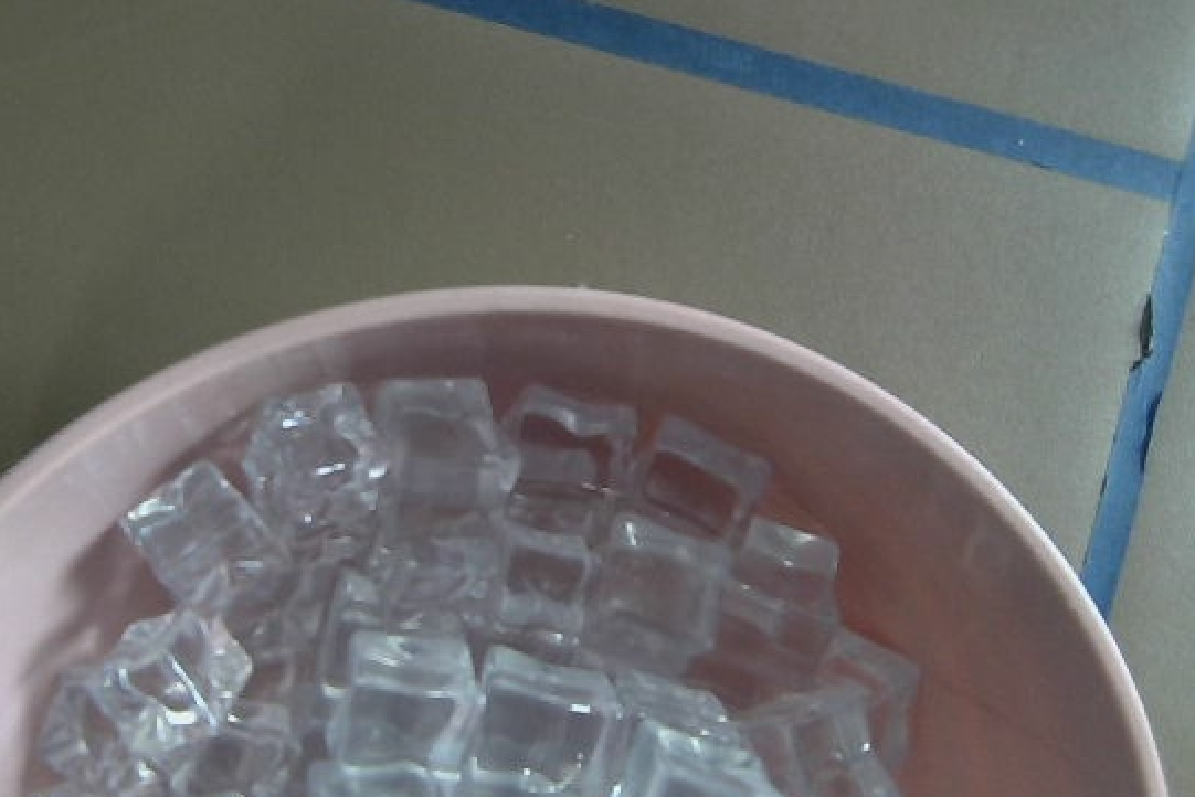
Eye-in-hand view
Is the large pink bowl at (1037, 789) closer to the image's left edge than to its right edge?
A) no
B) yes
A)
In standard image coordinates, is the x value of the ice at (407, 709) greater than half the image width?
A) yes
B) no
B)
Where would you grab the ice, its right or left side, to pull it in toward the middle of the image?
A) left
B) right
B)
